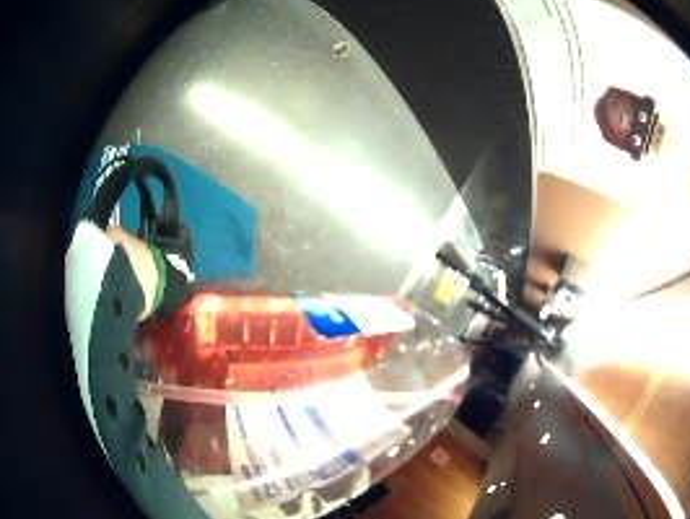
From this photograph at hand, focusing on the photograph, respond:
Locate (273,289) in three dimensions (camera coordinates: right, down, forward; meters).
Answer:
(-0.112, 0.044, 0.320)

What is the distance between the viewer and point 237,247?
0.265 metres

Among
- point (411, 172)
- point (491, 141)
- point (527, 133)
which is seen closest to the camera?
point (527, 133)

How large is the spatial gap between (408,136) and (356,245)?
0.693 ft

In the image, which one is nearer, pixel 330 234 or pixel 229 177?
pixel 229 177

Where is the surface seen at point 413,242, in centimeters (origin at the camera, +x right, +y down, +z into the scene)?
(14.4, -3.7, 43.3)

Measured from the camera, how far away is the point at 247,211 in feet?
0.830

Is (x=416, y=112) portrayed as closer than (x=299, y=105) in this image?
No

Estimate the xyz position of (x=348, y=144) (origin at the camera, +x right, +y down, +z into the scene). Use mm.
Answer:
(-2, -166, 282)

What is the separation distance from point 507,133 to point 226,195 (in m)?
0.392

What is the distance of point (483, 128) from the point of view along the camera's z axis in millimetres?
238

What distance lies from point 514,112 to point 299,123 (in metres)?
0.284

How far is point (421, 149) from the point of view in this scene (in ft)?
1.120

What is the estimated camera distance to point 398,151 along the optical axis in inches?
12.71

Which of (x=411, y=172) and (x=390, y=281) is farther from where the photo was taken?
(x=390, y=281)

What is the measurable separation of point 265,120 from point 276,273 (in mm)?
210

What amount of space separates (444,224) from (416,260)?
0.115 metres

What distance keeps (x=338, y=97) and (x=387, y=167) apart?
141mm

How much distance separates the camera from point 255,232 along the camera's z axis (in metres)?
0.271

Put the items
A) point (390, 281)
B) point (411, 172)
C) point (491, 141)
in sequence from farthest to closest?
point (390, 281), point (411, 172), point (491, 141)

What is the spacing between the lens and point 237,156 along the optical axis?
0.224m

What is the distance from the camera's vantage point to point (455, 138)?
0.301 m

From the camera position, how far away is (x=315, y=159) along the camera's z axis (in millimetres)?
271
